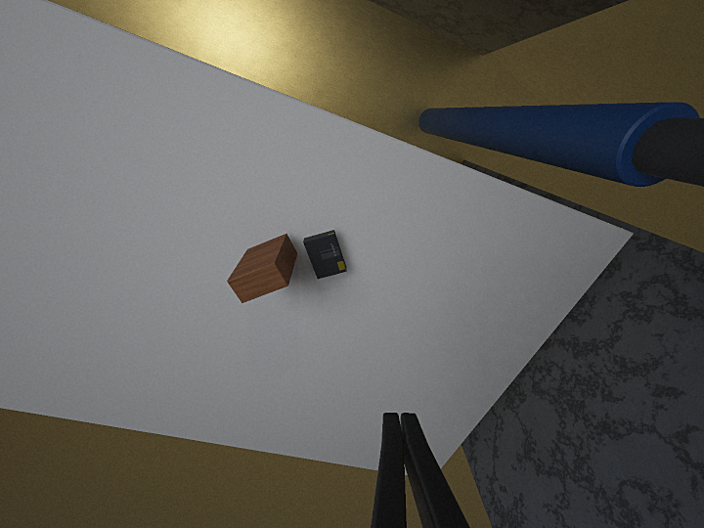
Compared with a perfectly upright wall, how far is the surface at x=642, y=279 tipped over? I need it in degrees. Around 0 deg
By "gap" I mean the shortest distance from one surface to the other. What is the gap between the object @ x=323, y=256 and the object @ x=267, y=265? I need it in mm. Around 16 millimetres
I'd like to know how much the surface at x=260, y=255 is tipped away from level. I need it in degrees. Around 90 deg
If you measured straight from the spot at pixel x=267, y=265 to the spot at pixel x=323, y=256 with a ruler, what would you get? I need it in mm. Around 91 millimetres
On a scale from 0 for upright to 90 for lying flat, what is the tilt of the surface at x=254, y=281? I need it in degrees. Around 90 deg
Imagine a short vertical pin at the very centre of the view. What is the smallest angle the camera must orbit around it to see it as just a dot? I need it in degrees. Around 27 deg
